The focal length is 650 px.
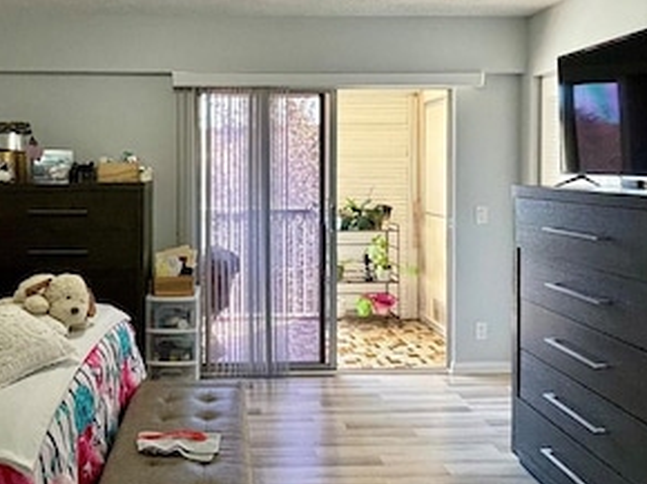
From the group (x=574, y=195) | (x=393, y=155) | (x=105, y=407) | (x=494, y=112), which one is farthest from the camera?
(x=393, y=155)

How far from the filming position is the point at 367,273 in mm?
6105

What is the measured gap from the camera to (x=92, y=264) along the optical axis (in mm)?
3630

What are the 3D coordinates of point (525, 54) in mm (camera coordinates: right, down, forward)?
(1290, -1244, 4361)

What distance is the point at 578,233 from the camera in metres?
2.71

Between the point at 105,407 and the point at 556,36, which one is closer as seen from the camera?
the point at 105,407

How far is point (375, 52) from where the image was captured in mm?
4200

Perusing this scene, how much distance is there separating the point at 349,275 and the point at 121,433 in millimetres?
3946

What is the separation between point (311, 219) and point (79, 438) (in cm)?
258

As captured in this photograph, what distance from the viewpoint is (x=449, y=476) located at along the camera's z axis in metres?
3.13

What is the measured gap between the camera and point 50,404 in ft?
5.79

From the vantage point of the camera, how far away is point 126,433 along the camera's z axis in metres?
2.25

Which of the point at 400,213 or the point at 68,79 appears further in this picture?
the point at 400,213

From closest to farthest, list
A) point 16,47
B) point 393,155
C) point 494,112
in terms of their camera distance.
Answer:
point 16,47 → point 494,112 → point 393,155

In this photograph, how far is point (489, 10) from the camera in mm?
4101

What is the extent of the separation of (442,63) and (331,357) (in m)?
2.07

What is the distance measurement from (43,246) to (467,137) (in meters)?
2.80

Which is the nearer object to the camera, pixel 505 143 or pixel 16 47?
pixel 16 47

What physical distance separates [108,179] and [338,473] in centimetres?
206

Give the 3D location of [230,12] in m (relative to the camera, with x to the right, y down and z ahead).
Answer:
(-0.59, -1.45, 3.89)

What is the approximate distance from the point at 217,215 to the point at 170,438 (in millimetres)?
2167

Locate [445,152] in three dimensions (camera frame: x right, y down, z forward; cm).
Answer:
(81, -64, 460)

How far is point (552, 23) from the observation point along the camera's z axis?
403 cm
